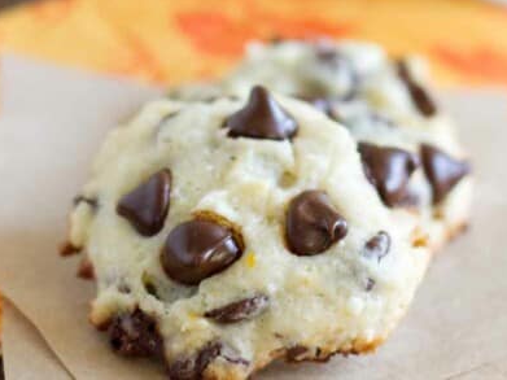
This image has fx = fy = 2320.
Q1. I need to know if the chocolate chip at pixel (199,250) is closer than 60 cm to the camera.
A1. Yes

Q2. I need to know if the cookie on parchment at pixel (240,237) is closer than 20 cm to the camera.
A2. No

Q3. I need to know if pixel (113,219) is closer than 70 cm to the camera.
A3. Yes

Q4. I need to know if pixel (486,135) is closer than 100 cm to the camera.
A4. Yes

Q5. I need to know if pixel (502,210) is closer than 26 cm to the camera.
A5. No

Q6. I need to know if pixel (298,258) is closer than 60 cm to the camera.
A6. Yes

